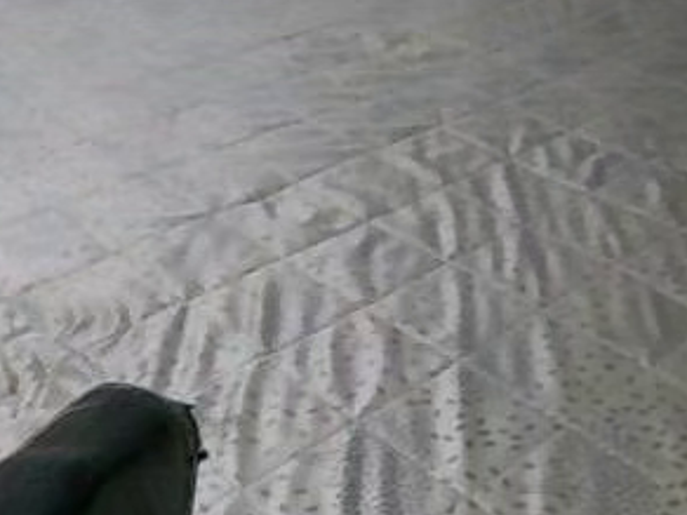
the spot at pixel (347,424) range from camera (centimeters):
64
the spot at pixel (488,90) distance from lens (centimeters):
107
depth to the spot at pixel (172,278) (centimeters):
78
larger camera distance the spot at pixel (212,97) or the spot at pixel (525,511):
spot at pixel (212,97)
depth of the spot at pixel (125,36) (centimeters):
120
measured depth of the spot at pixel (537,5) (centimeters):
128
